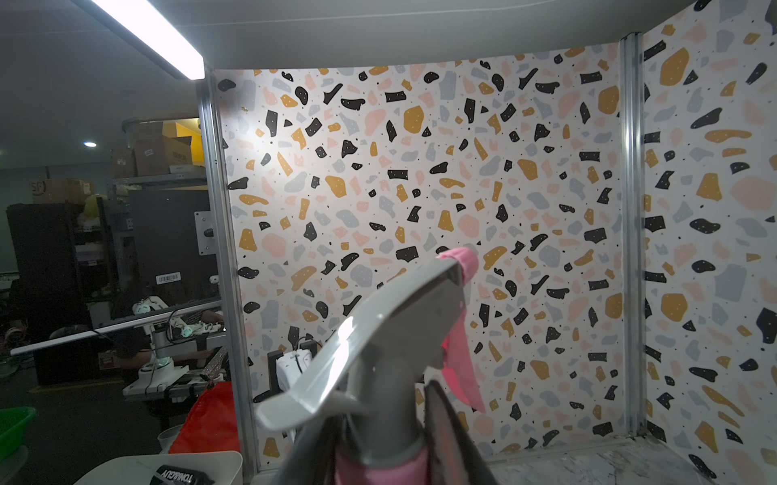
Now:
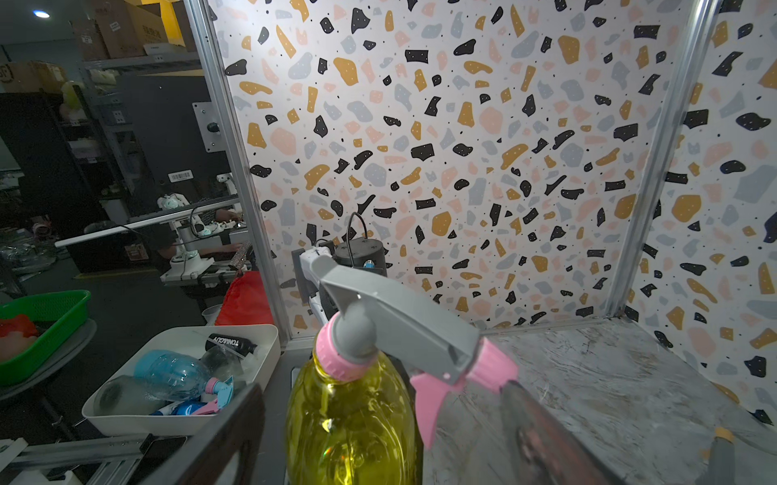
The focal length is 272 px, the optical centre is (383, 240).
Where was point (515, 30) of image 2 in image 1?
[480, 155]
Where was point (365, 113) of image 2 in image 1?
[352, 220]
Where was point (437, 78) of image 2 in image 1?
[417, 191]
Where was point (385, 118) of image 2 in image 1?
[371, 224]
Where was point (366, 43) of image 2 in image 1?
[353, 164]
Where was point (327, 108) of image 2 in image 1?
[317, 215]
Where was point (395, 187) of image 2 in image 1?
[381, 287]
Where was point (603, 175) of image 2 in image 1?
[585, 274]
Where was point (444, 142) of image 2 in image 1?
[426, 244]
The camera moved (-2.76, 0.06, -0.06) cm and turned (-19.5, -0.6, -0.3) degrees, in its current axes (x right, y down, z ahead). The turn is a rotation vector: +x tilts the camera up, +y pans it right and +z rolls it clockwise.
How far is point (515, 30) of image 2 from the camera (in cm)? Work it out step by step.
Same point in image 1: (480, 155)
Lens distortion: small, but non-square pixels can throw off triangulation
Depth: about 59.2 cm
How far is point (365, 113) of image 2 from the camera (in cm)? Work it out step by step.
Same point in image 1: (352, 220)
Lens distortion: small, but non-square pixels can throw off triangulation
Depth: about 63.5 cm
